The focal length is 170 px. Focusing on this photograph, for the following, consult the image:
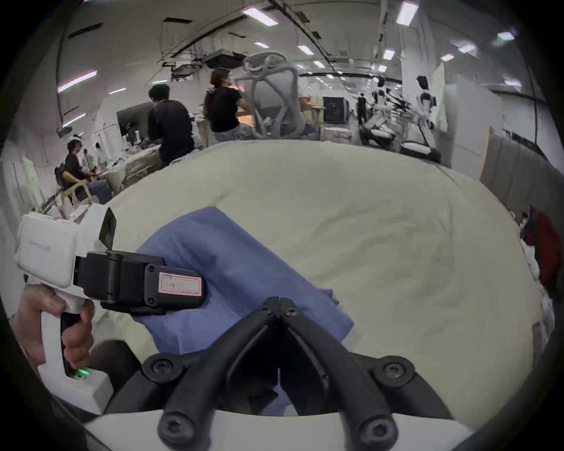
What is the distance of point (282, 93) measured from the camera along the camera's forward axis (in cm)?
92.4

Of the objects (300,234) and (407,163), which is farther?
(407,163)

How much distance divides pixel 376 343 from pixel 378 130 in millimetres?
3773

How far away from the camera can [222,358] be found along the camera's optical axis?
0.05 metres

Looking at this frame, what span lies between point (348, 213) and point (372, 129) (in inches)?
140.26

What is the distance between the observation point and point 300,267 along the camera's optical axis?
0.23m

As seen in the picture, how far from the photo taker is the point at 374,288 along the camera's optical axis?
0.19m

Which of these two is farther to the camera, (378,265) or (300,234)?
(300,234)

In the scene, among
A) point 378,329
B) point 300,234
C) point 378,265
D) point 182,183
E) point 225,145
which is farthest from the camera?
point 225,145

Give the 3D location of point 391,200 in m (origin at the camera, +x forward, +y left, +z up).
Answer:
(0.362, -0.275, 0.064)

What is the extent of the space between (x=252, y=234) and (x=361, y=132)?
3.62 m

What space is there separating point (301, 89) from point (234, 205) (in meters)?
1.22

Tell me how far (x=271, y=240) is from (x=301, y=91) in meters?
1.32

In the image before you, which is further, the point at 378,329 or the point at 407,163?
the point at 407,163

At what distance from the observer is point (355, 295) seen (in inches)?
7.56

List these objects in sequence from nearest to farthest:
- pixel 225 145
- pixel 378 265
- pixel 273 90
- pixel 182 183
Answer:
pixel 378 265 → pixel 182 183 → pixel 273 90 → pixel 225 145

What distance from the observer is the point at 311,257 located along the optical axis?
249mm

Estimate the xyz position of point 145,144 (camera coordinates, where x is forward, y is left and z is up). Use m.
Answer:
(2.605, 3.039, 1.807)

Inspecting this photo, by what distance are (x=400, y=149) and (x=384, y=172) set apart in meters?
2.49

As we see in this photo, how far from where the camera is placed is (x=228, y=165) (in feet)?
2.16

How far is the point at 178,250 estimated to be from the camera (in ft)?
0.51

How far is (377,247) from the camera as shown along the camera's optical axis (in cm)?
25.2

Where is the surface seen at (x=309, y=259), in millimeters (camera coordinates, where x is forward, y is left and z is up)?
(246, -41, -51)
